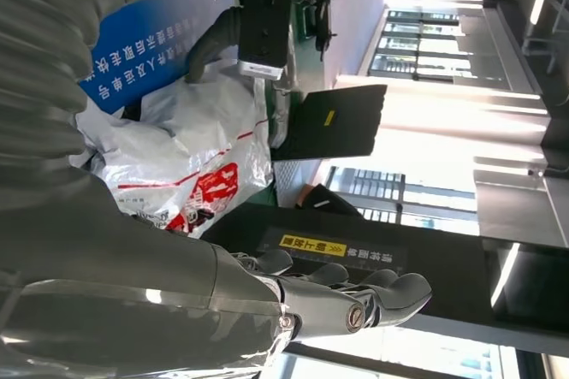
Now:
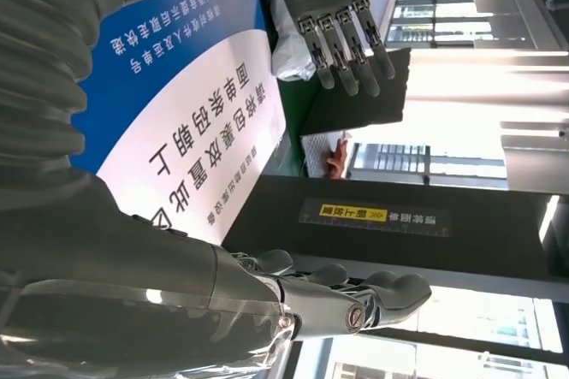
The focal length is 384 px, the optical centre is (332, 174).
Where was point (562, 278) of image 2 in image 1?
[506, 324]
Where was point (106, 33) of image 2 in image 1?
hidden
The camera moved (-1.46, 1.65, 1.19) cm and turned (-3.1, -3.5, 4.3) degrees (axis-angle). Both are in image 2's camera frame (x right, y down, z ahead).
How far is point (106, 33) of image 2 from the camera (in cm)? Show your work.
In image 1: hidden, so can't triangulate
Estimated depth ≈ 27.7 cm
